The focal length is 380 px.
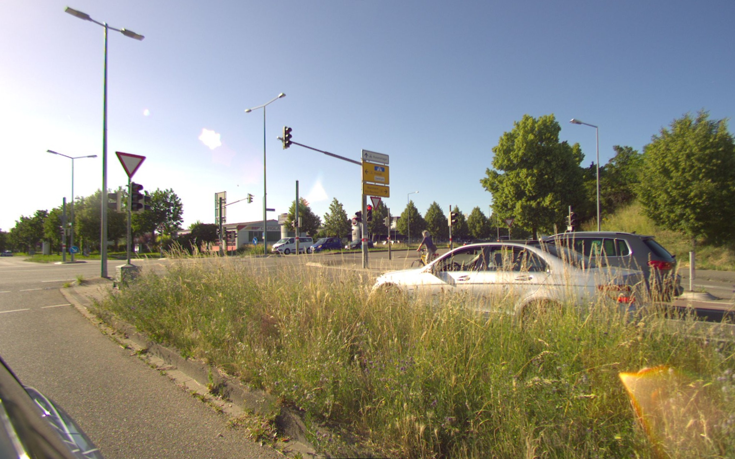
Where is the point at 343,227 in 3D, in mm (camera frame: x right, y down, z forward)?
(-3044, -166, 65679)

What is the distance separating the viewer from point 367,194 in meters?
19.3

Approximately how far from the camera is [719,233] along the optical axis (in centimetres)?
1955

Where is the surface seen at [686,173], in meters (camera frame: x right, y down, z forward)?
(15.58, -2.58, 18.32)

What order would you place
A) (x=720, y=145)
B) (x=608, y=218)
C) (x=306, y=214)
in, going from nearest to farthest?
(x=720, y=145)
(x=608, y=218)
(x=306, y=214)

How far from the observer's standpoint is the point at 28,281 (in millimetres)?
13846

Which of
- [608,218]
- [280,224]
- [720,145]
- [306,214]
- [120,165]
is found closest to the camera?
[120,165]

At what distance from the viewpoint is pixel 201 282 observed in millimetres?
7034

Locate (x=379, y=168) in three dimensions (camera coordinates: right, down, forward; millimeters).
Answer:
(937, -3077, 20053)

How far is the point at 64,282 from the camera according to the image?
526 inches

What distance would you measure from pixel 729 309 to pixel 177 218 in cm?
6623

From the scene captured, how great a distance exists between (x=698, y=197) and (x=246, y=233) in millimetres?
62413

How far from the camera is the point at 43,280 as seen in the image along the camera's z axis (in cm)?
1417

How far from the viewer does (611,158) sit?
47.4m

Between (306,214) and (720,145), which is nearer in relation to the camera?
(720,145)

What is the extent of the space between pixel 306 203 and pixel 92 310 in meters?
53.6

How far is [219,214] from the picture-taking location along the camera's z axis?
4063 cm

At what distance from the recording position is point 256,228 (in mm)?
69947

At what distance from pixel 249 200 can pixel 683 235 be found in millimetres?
33422

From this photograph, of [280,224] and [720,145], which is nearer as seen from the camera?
[720,145]

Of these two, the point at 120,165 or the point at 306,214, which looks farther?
the point at 306,214

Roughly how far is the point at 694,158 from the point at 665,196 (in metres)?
1.99

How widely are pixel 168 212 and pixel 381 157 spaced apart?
173 ft
